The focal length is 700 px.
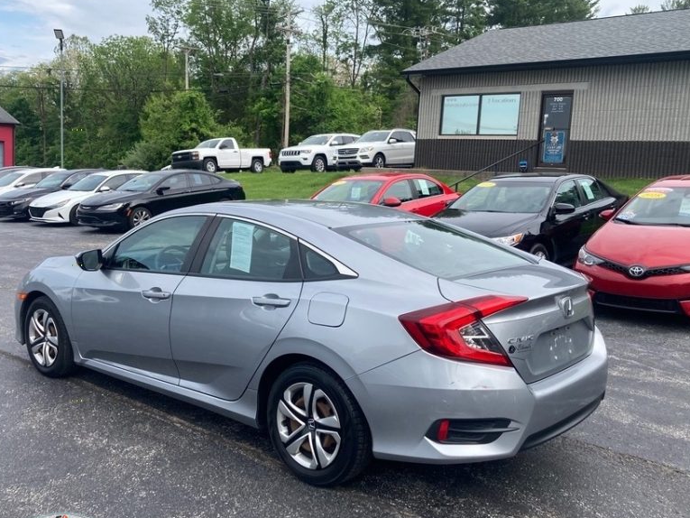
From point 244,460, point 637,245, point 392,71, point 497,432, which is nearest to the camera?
point 497,432

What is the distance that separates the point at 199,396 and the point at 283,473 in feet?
2.47

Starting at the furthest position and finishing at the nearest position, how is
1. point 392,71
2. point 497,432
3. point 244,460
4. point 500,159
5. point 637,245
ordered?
point 392,71 > point 500,159 > point 637,245 > point 244,460 > point 497,432

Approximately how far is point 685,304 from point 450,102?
16042 millimetres

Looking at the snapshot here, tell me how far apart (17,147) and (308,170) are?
184ft

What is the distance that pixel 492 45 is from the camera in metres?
23.4

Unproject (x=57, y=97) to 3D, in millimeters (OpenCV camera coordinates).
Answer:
(-30029, -16888, 72205)

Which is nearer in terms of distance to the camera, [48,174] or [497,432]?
[497,432]

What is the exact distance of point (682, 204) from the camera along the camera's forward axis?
8.51m

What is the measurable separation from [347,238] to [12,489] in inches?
87.1

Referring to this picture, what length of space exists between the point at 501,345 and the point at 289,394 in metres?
1.16

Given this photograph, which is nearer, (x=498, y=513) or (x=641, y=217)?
(x=498, y=513)

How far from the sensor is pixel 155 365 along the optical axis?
14.7ft

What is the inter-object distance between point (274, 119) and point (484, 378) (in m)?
50.3

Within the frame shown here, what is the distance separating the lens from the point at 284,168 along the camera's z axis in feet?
93.0

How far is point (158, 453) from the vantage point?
159 inches

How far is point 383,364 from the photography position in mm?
3308

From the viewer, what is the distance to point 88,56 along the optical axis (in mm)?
71954

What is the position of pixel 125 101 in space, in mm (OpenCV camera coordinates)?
(-19506, -13995, 61728)

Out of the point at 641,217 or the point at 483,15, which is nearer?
the point at 641,217

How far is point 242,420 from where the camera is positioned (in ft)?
13.1

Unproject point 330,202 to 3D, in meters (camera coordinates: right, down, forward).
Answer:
(-0.10, -0.40, 4.92)

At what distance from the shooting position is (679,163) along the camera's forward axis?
18523 millimetres
